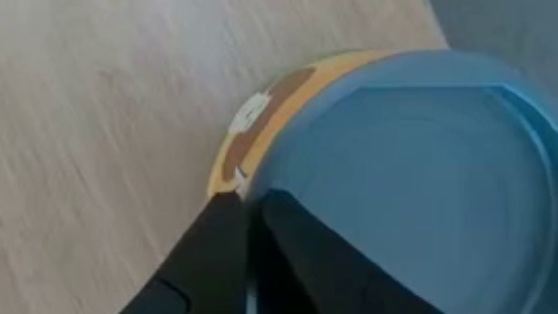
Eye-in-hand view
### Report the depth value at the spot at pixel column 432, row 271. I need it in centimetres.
Approximately 13.8 cm.

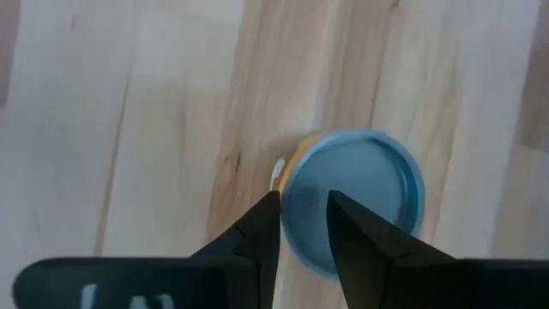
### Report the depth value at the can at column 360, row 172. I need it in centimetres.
Approximately 11.5 cm.

